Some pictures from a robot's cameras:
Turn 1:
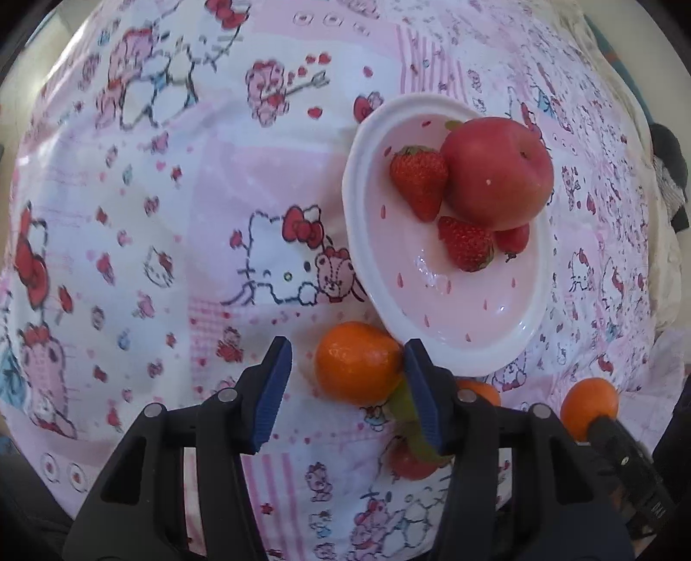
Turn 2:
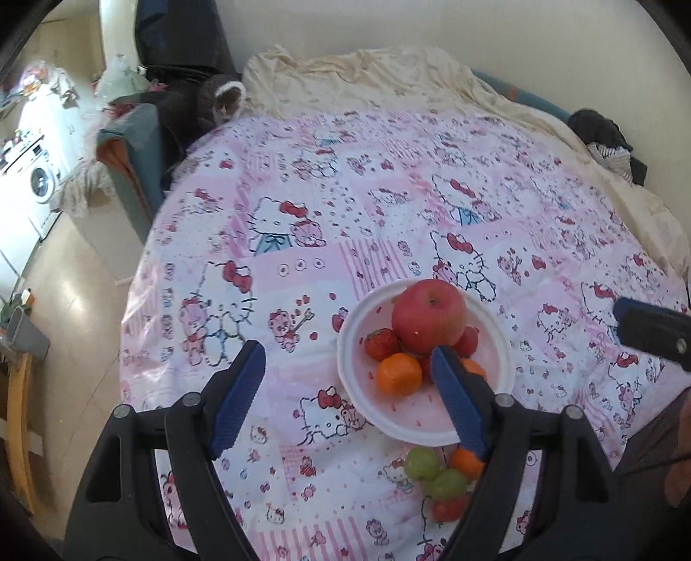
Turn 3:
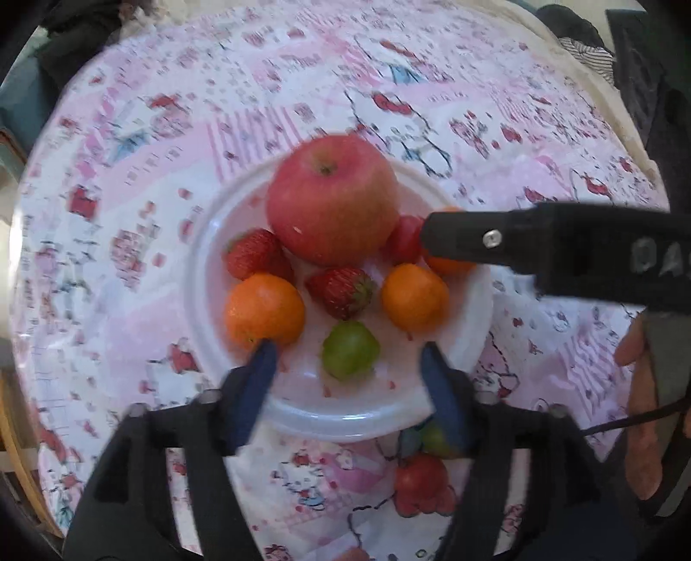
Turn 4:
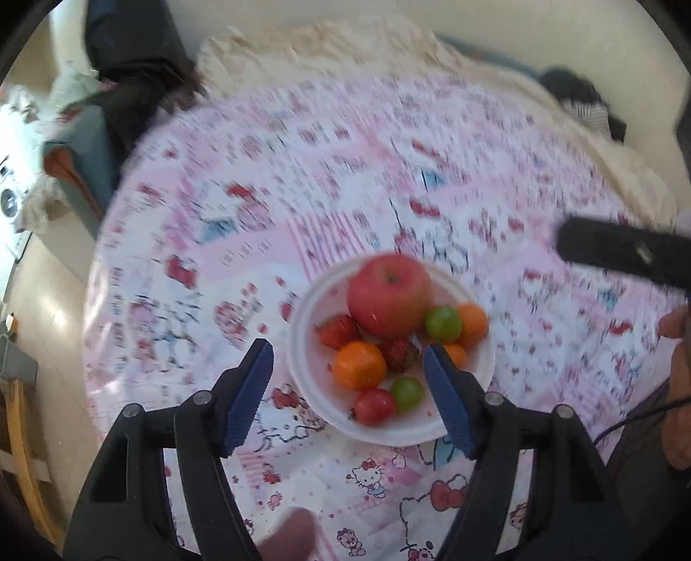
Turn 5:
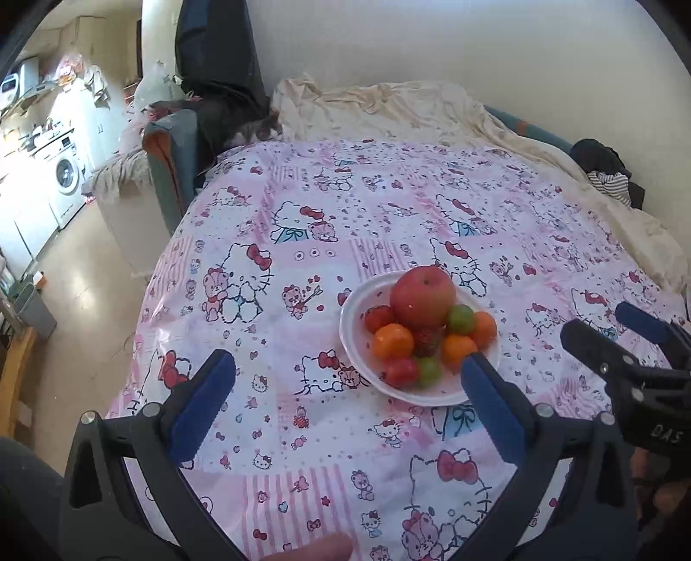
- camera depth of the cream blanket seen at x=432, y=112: 1.230 m.
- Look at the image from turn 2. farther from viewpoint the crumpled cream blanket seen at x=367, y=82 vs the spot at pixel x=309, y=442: The crumpled cream blanket seen at x=367, y=82.
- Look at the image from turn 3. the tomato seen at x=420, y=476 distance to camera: 0.110 m.
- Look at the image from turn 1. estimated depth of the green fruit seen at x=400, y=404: 0.121 m.
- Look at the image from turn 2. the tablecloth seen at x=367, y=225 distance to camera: 0.396 m.
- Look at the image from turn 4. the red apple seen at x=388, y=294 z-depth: 0.215 m.
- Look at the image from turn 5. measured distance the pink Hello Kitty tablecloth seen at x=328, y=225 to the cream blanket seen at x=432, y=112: 1.245 m.
